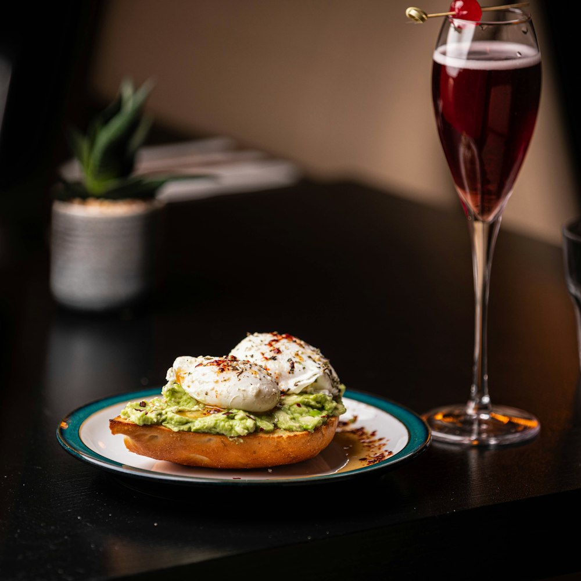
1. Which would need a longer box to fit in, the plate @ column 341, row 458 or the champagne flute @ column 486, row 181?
champagne flute
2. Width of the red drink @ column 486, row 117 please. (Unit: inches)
2.2
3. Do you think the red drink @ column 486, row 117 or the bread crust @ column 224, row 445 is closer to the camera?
bread crust
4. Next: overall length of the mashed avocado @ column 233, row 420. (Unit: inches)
4.3
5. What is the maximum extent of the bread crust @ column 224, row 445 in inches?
4.1
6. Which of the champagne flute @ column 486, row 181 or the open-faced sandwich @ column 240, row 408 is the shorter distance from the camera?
open-faced sandwich
